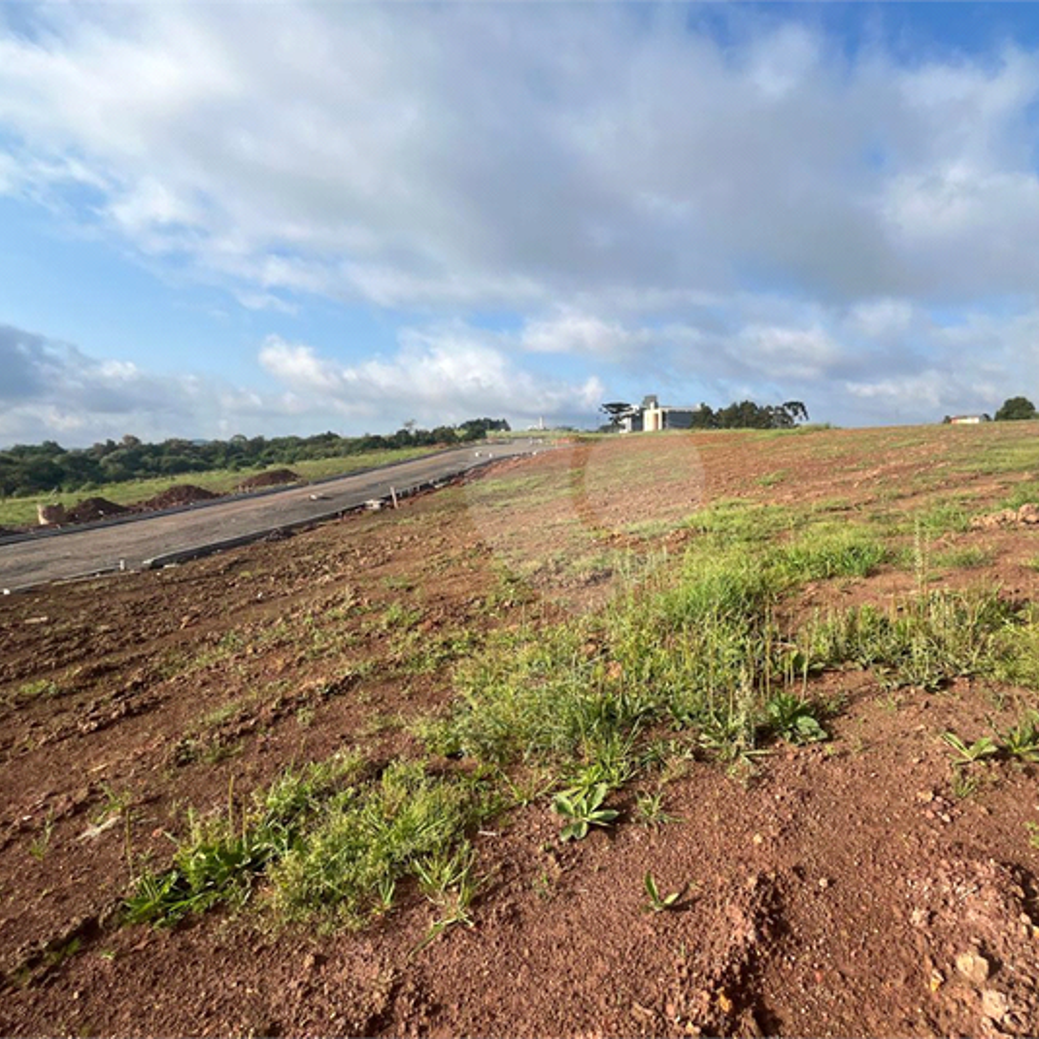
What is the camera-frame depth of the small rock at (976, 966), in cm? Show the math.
Opposite edges: (957, 954), (987, 980)
Real size parallel to the image plane ≈ 10.6 cm
Size in the image = √((987 - 957)² + (980 - 954)²) = 40 px
Focal length ≈ 590 px
Distance from the camera = focal length · real size / size in the image = 590 · 10.6 / 40 = 156.3 cm
